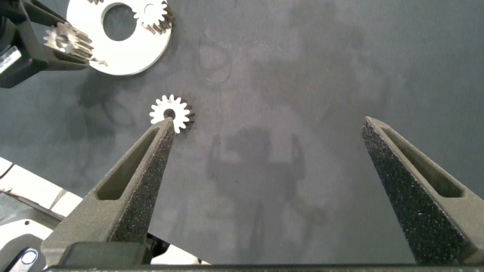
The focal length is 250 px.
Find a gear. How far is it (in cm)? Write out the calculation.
Pixel: (153, 14)
Edges: (134, 17), (172, 17)
Span in the image = 172 - 134 = 38 px
Real span ≈ 4.8 cm
Depth = focal length · real span / span in the image = 250 · 4.8 / 38 = 31.6 cm
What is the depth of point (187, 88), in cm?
33.3
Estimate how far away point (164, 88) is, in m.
0.334
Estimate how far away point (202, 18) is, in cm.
32.8
